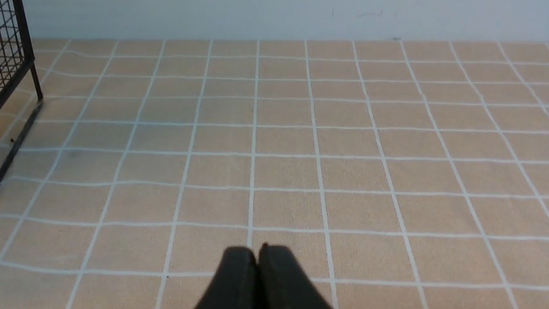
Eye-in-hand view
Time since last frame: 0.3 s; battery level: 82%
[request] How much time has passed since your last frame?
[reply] It has been 0.3 s since my last frame.
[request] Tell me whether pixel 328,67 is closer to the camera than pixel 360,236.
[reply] no
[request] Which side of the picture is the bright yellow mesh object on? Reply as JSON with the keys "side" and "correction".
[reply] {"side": "left", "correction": "The mesh object is black, not bright yellow."}
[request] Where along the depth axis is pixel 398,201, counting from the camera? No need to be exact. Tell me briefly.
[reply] It's roughly 39 centimetres from the lens.
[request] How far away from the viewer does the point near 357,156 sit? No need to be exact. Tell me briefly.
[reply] It's 43 centimetres away.
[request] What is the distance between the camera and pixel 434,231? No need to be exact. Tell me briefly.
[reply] I'd say 37 centimetres.
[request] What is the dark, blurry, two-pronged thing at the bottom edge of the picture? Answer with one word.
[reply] Gripper
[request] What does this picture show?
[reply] It shows a mostly empty tan surface crossed by a grid of pale lines, with part of a dark object at the left edge.
